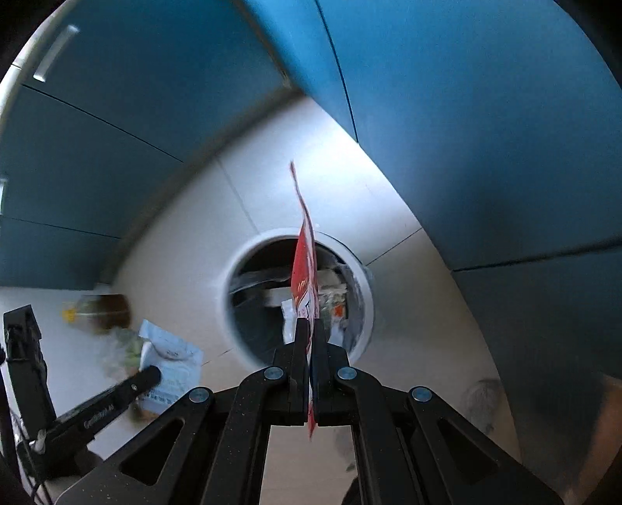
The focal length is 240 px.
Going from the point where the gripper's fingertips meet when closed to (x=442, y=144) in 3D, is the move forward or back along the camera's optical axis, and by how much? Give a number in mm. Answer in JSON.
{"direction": "forward", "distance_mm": 60}

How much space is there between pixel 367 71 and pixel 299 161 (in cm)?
38.9

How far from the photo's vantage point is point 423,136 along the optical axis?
21.2 centimetres

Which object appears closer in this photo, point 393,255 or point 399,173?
point 399,173

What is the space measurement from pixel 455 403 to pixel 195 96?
1.000 meters

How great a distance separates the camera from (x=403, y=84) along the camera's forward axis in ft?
0.553

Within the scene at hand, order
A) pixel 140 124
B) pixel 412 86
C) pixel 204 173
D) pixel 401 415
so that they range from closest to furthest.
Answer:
1. pixel 401 415
2. pixel 412 86
3. pixel 140 124
4. pixel 204 173

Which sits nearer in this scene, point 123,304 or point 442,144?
point 442,144

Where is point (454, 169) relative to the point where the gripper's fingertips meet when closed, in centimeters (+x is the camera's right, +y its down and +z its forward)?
(14.9, -13.3, 7.2)

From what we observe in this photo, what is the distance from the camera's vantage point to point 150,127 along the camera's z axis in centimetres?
43.5

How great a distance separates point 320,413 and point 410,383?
52.5 cm

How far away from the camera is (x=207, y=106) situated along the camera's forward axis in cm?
49.1

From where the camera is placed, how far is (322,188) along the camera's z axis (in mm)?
555

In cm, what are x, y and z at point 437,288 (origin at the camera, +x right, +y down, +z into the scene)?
(27.9, 5.6, 46.9)

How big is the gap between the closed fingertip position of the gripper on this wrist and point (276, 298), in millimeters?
286

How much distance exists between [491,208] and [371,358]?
0.430 metres

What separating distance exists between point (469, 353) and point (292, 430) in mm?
508

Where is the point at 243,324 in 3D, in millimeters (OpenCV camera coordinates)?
(-110, 102, 378)

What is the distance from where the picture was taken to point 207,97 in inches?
18.24

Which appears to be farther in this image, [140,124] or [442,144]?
[140,124]

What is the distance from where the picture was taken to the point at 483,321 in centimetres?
37.5

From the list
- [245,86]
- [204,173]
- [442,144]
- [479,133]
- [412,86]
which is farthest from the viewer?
[204,173]

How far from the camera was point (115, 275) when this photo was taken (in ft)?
2.769

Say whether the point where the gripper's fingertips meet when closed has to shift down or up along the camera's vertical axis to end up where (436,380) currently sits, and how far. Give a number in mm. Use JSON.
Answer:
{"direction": "down", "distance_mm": 240}

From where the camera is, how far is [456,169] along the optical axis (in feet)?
0.644

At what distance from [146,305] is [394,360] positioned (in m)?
0.869

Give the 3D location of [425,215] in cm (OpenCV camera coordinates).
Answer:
(21.4, -8.9, 40.3)
